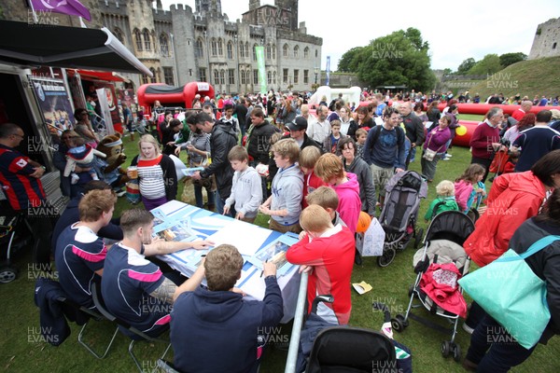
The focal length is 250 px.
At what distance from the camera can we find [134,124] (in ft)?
44.7

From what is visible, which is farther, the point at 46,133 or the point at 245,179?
the point at 46,133

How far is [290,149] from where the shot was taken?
290cm

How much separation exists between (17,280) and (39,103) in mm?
3681

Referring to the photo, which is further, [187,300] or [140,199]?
[140,199]

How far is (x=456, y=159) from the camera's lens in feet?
28.2

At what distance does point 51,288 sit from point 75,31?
269 cm

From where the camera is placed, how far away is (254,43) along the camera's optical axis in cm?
3691

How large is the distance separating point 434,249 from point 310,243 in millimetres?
2005

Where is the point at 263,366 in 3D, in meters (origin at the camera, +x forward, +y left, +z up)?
(2.46, 0.16, -1.79)

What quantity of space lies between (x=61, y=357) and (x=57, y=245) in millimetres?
1404

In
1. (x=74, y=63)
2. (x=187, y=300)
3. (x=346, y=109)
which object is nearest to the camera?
(x=187, y=300)

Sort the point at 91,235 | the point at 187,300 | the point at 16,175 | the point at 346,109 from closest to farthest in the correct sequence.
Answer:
the point at 187,300 < the point at 91,235 < the point at 16,175 < the point at 346,109

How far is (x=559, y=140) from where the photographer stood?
4121mm

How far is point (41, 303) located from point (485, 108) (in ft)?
70.6

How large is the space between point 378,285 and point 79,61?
6471mm

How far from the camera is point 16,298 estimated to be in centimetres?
336

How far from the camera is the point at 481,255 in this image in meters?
2.46

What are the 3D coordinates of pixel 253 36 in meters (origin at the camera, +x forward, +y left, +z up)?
(36.69, 3.96, 22.28)

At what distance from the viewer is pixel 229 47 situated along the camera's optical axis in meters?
34.5

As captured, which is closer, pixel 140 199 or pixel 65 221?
pixel 65 221

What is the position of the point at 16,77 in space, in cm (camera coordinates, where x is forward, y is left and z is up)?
(454, 485, 200)

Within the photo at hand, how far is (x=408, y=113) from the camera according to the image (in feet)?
20.0
